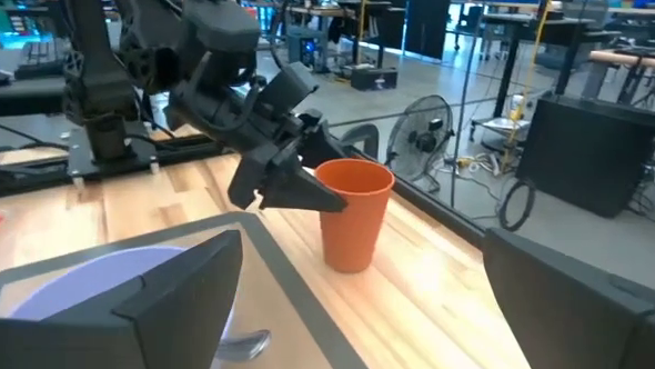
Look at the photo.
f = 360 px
Q: camera distance: the surface at (x=348, y=5) less than the surface at (x=217, y=229)?
A: No
Q: I want to know how far the surface at (x=348, y=5) is from the surface at (x=410, y=251). Answer in centimetres.
A: About 463.3 cm.
Q: Find the distance between the surface at (x=217, y=229) and the surface at (x=622, y=283). Answer in centimetres.
A: Estimated: 43.9 cm.
Q: How far from the camera would you say the surface at (x=562, y=240) is, in centimetres?
A: That's 181.4 cm.
Q: Which has the larger distance to the camera, the surface at (x=622, y=283) or the surface at (x=605, y=226)?
A: The surface at (x=605, y=226), it's more distant.
Q: How far away does the surface at (x=530, y=242) sit from the point where this was shot, in centimetres?
A: I'd estimate 9.4 cm.
Q: In this picture, how far from the camera is the surface at (x=410, y=251), in centimetres?
A: Estimated at 43.3 cm.
Q: Q: distance between the surface at (x=605, y=226) and the surface at (x=562, y=240), in centimetres?
A: That's roughly 35.8 cm.
